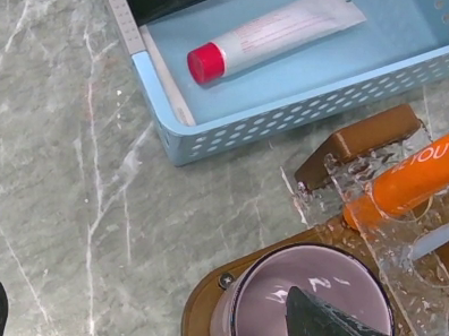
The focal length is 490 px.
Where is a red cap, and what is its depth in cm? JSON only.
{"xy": [206, 63], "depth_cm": 38.1}
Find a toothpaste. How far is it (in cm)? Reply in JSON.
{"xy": [438, 157], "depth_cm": 25.6}
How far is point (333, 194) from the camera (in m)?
0.35
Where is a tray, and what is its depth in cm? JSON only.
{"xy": [197, 322], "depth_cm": 33.7}
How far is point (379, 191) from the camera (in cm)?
30.1
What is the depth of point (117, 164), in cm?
38.6
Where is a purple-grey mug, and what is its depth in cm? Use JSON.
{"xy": [320, 276], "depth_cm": 29.3}
